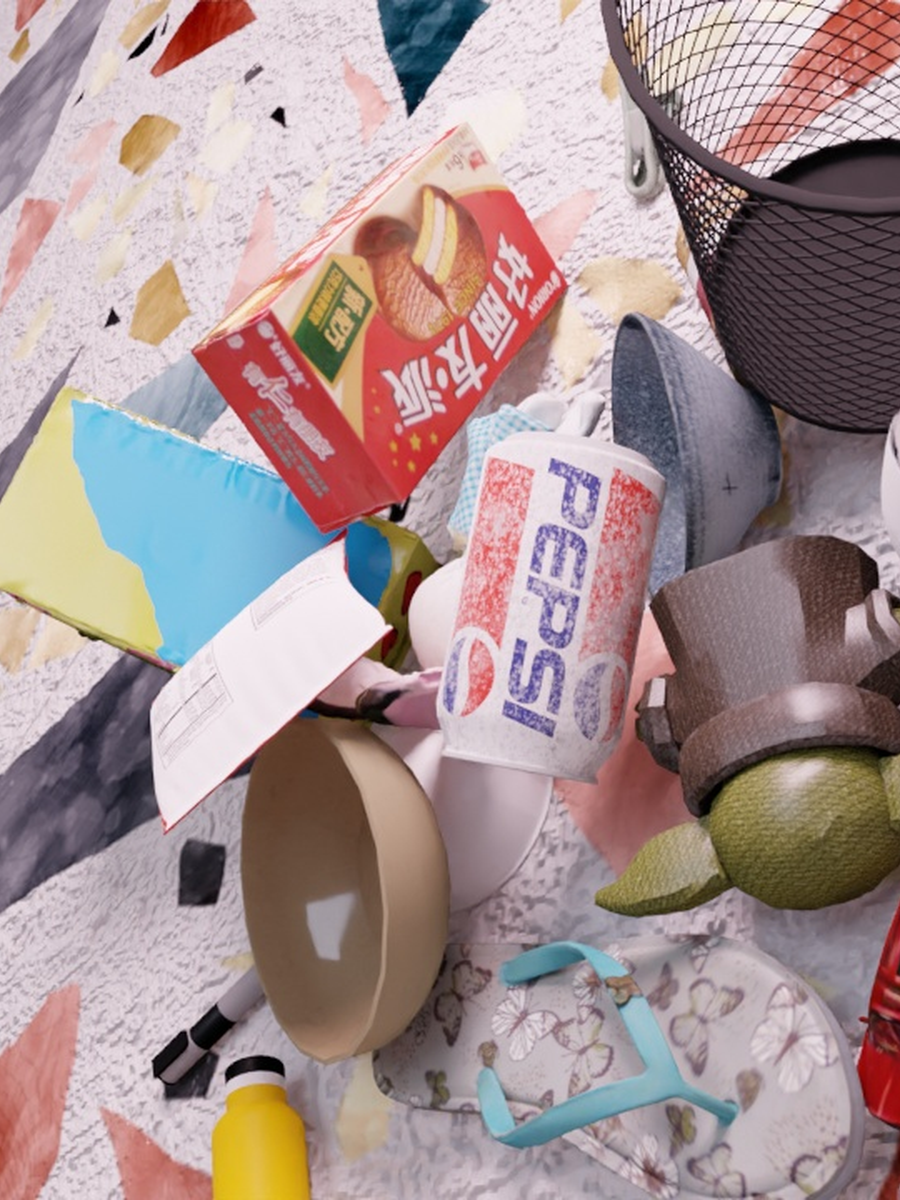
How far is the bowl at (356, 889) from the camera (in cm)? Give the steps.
Edges: (345, 720), (343, 1060)
Real size: about 15.3 cm
Apparent size = sqrt((345 - 343)^2 + (1060 - 720)^2) = 340 px
Focal length: about 1530 px
Depth = focal length * real size / apparent size = 1530 * 15.3 / 340 = 68.8 cm
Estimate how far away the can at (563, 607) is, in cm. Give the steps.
Edges: (581, 436), (517, 769)
Real size: about 14.2 cm
Apparent size = sqrt((581 - 517)^2 + (769 - 436)^2) = 339 px
Depth = focal length * real size / apparent size = 1530 * 14.2 / 339 = 64.1 cm
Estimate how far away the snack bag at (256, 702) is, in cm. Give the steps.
Edges: (157, 805), (376, 607)
Real size: about 13.5 cm
Apparent size = sqrt((376 - 157)^2 + (805 - 607)^2) = 295 px
Depth = focal length * real size / apparent size = 1530 * 13.5 / 295 = 70.0 cm
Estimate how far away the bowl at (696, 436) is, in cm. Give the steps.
Edges: (637, 313), (697, 567)
Real size: about 11.9 cm
Apparent size = sqrt((697 - 637)^2 + (567 - 313)^2) = 261 px
Depth = focal length * real size / apparent size = 1530 * 11.9 / 261 = 69.8 cm
